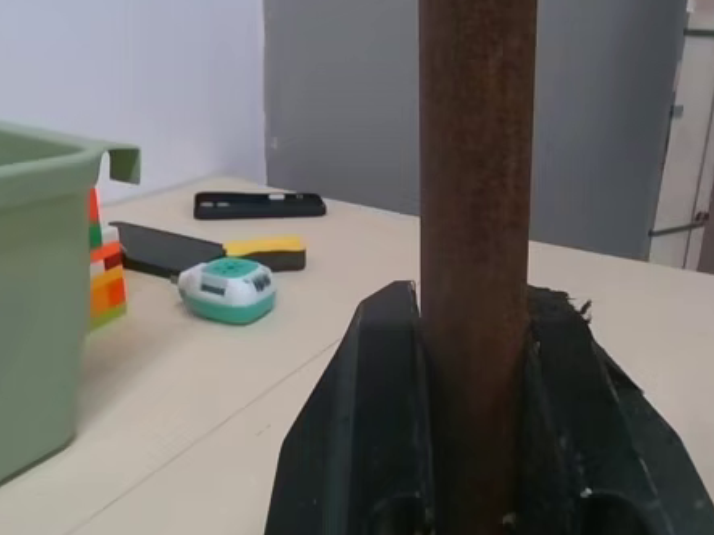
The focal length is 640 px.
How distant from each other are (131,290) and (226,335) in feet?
0.354

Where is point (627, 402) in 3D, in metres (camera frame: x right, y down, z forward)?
(0.028, 0.014, 0.064)

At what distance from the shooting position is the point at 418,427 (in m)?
0.062

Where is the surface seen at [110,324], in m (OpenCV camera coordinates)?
(-0.162, 0.037, 0.431)

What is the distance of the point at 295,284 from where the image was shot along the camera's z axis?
50.4 centimetres

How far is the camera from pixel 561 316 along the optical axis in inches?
3.03

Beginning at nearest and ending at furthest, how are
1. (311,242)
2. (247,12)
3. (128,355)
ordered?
1. (128,355)
2. (311,242)
3. (247,12)

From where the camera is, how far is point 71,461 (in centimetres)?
30.5

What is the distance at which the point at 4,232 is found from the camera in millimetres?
247

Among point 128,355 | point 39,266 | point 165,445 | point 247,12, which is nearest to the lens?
point 39,266

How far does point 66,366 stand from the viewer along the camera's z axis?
0.297m

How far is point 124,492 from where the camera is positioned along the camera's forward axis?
0.939ft

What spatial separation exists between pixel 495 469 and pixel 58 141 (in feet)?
0.949

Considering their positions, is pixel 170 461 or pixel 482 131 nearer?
pixel 482 131

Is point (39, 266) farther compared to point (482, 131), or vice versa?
point (39, 266)

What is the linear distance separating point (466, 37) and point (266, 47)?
0.814 m

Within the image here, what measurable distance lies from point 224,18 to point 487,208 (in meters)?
0.778

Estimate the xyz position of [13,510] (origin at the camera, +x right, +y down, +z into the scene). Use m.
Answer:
(-0.142, 0.101, 0.276)

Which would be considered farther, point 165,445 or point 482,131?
point 165,445

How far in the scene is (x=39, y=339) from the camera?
0.279 metres

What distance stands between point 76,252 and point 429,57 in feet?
0.825

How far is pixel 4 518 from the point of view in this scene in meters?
0.272

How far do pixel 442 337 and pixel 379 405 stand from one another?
11 millimetres
